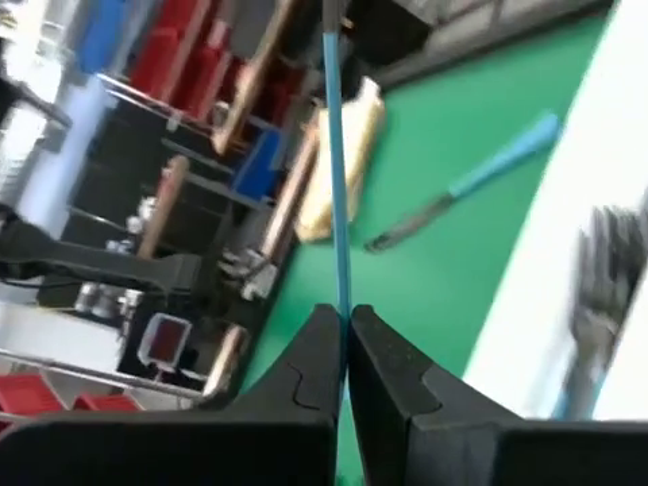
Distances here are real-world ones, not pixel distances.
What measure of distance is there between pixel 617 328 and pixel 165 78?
4.359m

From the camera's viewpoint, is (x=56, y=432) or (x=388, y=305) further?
(x=388, y=305)

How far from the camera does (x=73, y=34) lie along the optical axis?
4114 millimetres

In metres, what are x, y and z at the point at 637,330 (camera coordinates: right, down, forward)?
(0.126, 0.035, 0.182)

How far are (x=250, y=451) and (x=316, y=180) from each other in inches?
22.86

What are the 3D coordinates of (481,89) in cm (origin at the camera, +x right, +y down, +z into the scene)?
(14.2, -13.9, 40.3)

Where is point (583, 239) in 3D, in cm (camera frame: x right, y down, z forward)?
(13.8, -0.2, 23.8)

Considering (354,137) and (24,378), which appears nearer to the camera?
(354,137)

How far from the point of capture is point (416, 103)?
50.2 cm

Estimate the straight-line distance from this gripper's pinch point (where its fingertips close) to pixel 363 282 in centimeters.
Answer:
36.0

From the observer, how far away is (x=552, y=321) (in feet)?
0.784

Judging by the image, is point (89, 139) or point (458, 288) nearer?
point (458, 288)

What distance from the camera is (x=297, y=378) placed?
6.6 cm

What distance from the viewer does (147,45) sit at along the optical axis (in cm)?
393.6

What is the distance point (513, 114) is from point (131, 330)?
2683 millimetres

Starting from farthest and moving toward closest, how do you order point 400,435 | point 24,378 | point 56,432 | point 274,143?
1. point 274,143
2. point 24,378
3. point 400,435
4. point 56,432

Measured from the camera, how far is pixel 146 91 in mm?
3980

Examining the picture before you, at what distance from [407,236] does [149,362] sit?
8.637 feet

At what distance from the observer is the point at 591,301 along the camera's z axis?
0.230 metres

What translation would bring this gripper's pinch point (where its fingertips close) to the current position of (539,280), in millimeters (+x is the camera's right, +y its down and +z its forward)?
(109, 1, 126)

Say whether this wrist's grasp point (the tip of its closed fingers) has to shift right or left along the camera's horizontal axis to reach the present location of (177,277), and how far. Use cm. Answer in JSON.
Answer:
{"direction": "left", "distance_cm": 21.3}

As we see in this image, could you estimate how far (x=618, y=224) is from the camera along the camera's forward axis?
0.732 ft

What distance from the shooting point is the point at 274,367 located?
0.228ft

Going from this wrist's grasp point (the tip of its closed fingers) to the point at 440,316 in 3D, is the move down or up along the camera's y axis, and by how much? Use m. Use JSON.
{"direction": "down", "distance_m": 0.039}

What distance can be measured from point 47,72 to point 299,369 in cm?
520.2

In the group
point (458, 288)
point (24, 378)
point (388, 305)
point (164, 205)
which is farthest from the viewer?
point (164, 205)

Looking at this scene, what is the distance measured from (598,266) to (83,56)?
4619 mm
